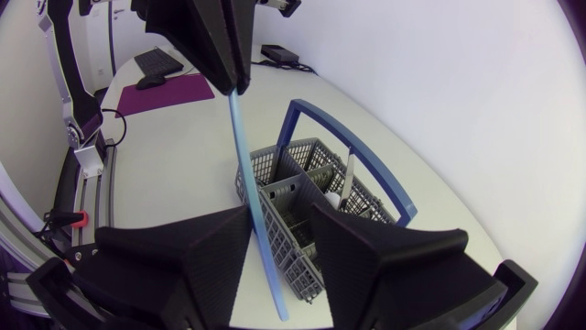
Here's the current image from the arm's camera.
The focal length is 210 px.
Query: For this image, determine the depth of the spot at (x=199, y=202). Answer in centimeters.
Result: About 36.3 centimeters.
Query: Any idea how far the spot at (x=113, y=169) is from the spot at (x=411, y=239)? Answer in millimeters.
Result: About 521 millimeters.
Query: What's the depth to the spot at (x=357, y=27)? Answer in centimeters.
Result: About 73.2 centimeters.
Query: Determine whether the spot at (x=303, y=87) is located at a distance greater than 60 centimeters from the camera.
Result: Yes.
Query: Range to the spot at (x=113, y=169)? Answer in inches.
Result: About 13.9 inches.
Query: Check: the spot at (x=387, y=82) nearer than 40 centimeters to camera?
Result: No.
